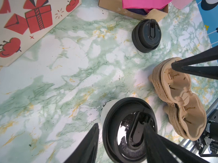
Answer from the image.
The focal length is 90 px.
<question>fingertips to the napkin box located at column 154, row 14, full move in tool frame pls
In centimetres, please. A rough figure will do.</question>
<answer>11 cm to the right, 12 cm up, 27 cm forward</answer>
